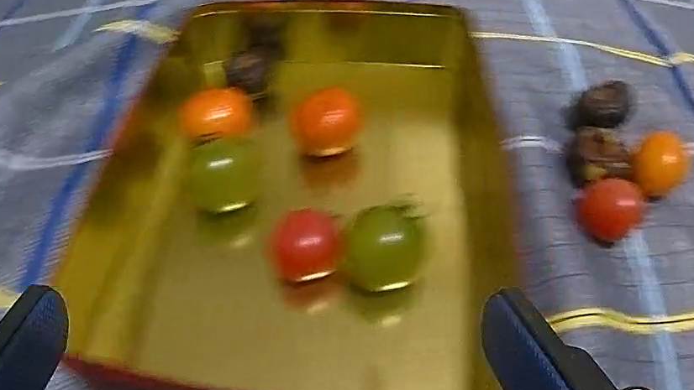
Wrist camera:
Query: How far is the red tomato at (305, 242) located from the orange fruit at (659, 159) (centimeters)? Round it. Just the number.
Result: 19
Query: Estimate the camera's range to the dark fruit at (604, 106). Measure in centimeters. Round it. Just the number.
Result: 25
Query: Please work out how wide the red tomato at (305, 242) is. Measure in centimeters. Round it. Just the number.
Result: 3
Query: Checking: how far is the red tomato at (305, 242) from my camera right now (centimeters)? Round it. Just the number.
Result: 21
